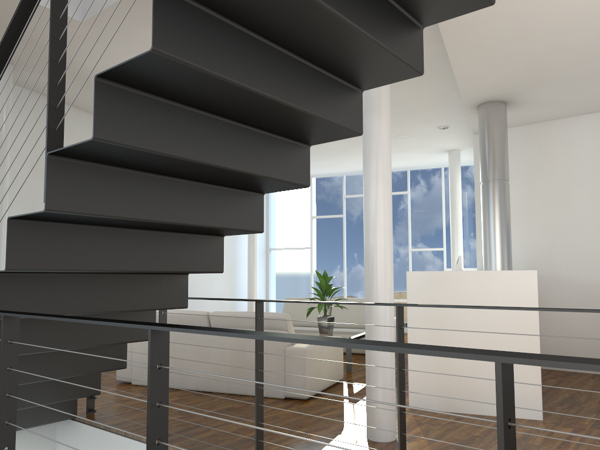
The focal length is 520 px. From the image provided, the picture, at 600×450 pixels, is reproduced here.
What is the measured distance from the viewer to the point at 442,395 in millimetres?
3129

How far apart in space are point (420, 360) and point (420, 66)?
1.98 meters

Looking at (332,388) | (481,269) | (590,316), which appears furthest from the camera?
(481,269)

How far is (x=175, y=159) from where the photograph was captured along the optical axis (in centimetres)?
156

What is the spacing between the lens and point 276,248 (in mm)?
8474

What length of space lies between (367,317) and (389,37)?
1460 mm

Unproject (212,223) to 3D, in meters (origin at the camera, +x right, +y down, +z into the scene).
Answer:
(-0.33, -0.06, 1.97)

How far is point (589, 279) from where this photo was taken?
14.4 feet

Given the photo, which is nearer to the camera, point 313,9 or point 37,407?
point 313,9

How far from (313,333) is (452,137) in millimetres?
2821

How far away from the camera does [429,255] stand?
7.58 meters

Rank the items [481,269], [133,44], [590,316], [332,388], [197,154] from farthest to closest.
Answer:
1. [481,269]
2. [590,316]
3. [332,388]
4. [133,44]
5. [197,154]

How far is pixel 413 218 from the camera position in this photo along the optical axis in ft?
25.3

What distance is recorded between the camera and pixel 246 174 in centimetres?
179

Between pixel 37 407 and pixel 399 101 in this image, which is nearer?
pixel 37 407

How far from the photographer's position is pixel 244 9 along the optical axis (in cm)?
134

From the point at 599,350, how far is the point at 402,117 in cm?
274

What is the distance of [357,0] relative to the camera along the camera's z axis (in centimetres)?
145

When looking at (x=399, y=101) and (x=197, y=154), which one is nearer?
(x=197, y=154)

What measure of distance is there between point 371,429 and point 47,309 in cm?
160

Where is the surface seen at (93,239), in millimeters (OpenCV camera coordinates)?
(-735, 3, 1847)

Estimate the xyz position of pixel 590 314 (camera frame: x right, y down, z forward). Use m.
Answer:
(2.44, 0.64, 4.36)

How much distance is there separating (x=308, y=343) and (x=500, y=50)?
9.86ft
